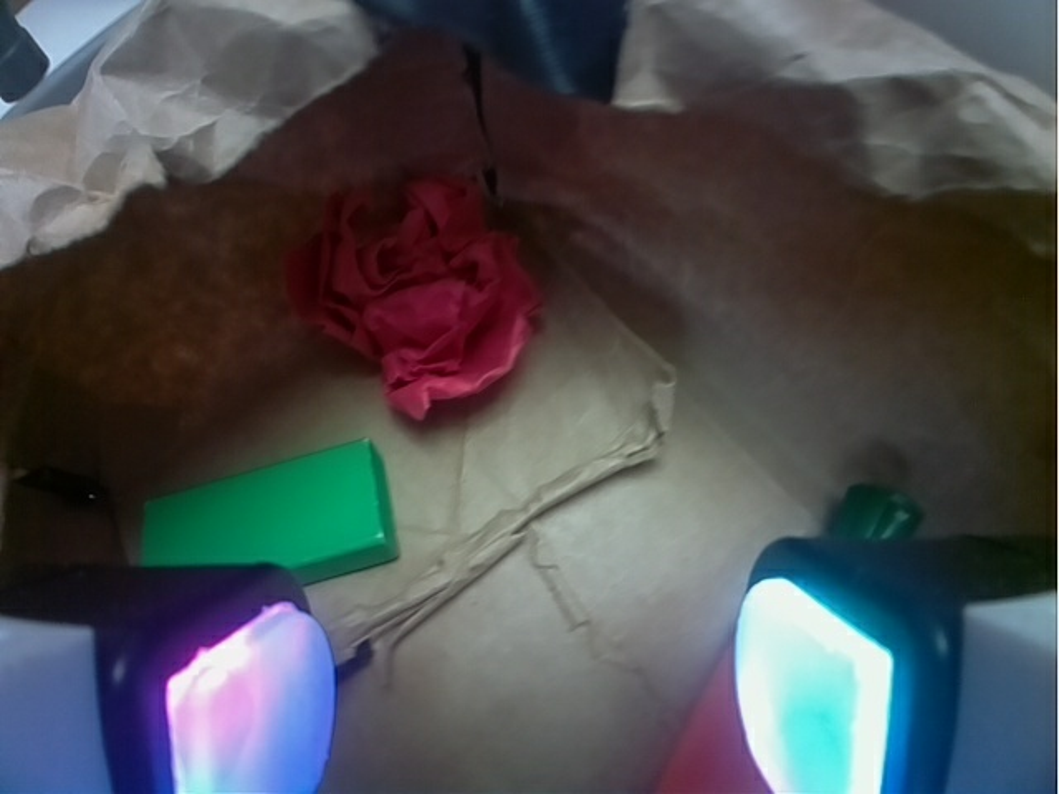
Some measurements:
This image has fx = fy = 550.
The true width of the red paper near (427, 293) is 60 mm.
